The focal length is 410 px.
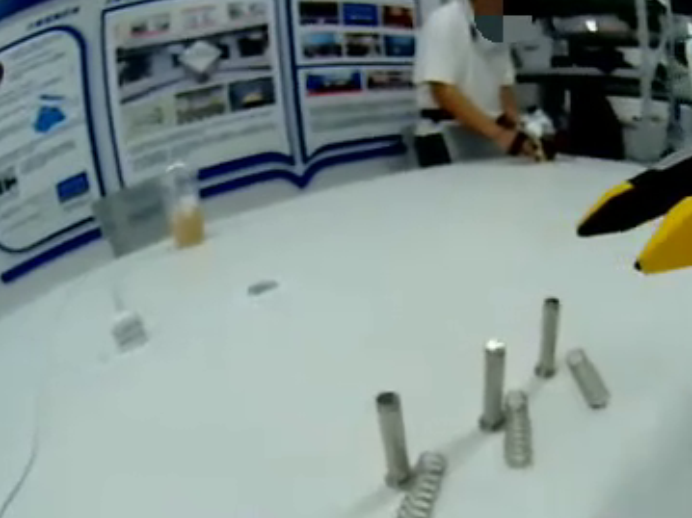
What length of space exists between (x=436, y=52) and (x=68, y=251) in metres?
1.876

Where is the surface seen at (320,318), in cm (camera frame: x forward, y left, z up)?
(39.7, 2.5, -5.8)

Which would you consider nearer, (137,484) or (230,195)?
(137,484)

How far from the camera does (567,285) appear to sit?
15.22 inches

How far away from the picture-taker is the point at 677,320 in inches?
11.27

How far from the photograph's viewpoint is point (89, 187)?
1.749 meters

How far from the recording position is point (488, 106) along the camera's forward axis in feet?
4.812

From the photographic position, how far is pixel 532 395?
237 millimetres

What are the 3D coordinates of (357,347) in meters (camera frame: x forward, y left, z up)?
(0.334, -0.009, -0.073)

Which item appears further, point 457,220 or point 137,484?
point 457,220

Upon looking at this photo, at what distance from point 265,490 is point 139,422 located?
144 millimetres

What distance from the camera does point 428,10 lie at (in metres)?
2.510

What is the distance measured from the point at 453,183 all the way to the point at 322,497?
959mm

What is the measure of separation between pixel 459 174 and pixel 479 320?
92.1 cm

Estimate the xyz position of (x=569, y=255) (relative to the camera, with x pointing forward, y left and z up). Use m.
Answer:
(0.469, -0.282, 0.015)

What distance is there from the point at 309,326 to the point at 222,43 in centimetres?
208.6

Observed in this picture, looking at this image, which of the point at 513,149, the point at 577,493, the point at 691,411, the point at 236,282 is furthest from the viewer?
the point at 513,149

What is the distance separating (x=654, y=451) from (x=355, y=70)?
8.414 ft

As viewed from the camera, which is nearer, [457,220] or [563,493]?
[563,493]

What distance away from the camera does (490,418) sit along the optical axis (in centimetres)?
21.5

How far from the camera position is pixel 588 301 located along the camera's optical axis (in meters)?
0.346

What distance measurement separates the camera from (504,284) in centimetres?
40.8

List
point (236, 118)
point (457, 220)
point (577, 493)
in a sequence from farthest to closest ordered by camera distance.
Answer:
point (236, 118)
point (457, 220)
point (577, 493)
